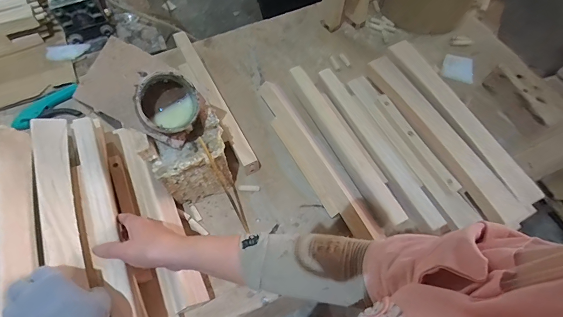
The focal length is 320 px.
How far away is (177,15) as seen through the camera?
7.084 ft

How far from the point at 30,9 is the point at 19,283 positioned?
0.69m

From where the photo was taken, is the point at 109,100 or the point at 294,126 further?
the point at 294,126

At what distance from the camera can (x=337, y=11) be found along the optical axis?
2.547 feet

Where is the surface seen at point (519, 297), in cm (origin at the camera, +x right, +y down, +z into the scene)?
(14.1, 8.2, 19.2)

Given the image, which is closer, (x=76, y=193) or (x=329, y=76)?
(x=76, y=193)

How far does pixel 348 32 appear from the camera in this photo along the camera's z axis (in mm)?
814

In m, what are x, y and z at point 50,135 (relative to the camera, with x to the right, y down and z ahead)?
(-0.359, -0.036, 0.503)

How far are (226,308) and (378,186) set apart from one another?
1.053 ft

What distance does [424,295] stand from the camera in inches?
9.39

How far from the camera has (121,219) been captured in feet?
1.52

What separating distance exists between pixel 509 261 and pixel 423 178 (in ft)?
1.23

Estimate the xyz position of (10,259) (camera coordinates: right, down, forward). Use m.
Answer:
(-0.328, 0.122, 0.391)

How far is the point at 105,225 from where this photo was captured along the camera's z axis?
1.461 feet

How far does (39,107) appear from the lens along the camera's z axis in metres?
0.68

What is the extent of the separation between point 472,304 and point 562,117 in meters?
0.63

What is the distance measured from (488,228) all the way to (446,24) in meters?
0.76

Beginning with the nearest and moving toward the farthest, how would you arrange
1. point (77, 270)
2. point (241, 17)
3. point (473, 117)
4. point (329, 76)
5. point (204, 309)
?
point (77, 270), point (204, 309), point (473, 117), point (329, 76), point (241, 17)

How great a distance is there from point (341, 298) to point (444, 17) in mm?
790

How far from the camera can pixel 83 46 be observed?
2.581 ft

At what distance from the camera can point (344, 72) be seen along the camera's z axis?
2.470 ft

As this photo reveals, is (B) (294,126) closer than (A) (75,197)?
No

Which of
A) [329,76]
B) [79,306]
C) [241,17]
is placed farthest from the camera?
[241,17]
